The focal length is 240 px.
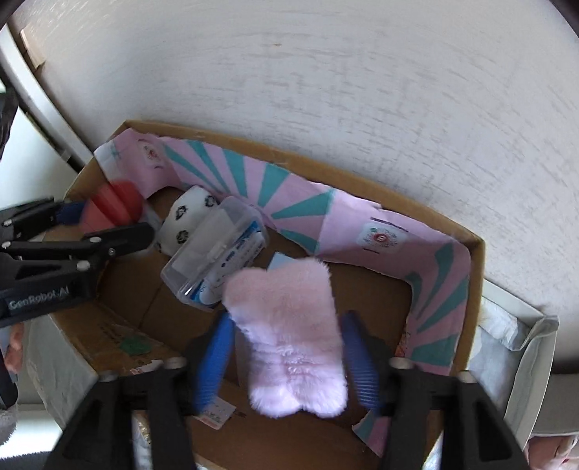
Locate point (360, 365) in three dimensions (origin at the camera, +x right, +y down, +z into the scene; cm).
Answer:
(2.8, 5.0, 8.0)

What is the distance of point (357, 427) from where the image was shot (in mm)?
141

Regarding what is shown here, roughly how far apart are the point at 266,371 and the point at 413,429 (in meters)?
0.072

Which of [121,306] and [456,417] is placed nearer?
[456,417]

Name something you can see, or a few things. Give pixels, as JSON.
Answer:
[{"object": "white tray", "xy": [535, 343]}, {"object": "cardboard box", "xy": [475, 261]}, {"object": "clear plastic case", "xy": [214, 253]}, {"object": "white patterned ball", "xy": [185, 222]}]

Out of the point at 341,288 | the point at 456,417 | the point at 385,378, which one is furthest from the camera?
the point at 341,288

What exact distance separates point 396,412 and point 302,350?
0.055 m

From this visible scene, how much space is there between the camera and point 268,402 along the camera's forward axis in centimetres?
8.9

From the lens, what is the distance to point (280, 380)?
9.5cm

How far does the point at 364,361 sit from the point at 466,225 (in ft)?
0.384

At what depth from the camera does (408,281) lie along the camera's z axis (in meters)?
0.186

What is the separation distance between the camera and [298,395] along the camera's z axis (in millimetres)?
92

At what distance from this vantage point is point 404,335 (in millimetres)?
166

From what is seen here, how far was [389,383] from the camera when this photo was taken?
63 millimetres

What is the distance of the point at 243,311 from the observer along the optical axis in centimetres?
10.5

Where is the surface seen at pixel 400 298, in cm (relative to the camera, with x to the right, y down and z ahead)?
(9.5, 5.2, 18.4)

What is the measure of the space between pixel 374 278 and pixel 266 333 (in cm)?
12.6
